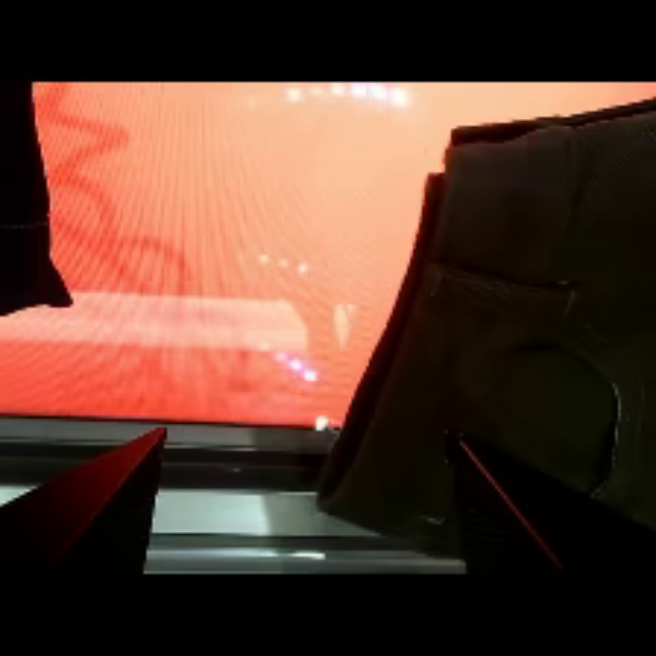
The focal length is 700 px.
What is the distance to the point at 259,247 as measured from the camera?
27.5 centimetres

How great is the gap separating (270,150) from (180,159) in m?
0.034

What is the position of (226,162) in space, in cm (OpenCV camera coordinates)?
(-2.9, -6.6, 26.3)

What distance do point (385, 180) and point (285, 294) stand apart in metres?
0.059

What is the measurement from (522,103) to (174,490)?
216mm

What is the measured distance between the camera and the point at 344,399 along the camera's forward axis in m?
0.298

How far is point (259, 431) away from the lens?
0.307m

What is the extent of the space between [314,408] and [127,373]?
81mm

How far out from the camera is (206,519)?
0.324m

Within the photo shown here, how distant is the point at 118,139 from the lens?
26.1 cm

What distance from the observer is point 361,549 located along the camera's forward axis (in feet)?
1.075

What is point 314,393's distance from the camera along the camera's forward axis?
0.299m

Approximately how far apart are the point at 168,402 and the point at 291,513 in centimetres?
7.7

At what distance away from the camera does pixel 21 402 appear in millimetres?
305

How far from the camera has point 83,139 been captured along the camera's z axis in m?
0.262

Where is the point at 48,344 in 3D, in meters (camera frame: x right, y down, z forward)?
(-0.107, 0.002, 0.294)

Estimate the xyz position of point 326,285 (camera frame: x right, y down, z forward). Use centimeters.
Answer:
(0.8, -2.1, 28.0)

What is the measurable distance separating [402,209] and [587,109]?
73mm
